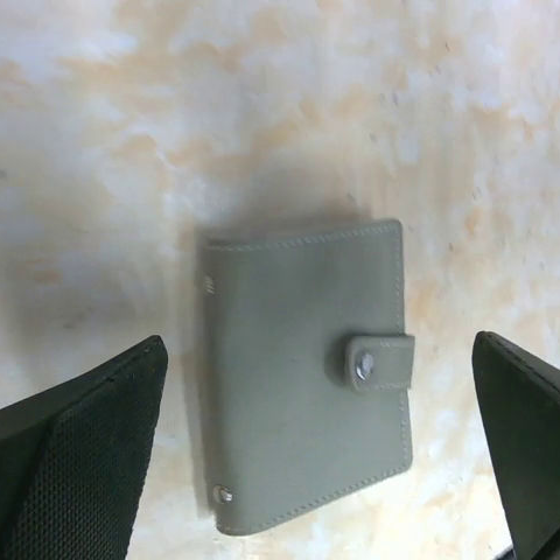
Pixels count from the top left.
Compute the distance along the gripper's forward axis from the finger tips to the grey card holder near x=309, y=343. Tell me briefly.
Looks like 1.6 cm.
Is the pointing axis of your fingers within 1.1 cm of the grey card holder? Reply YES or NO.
NO
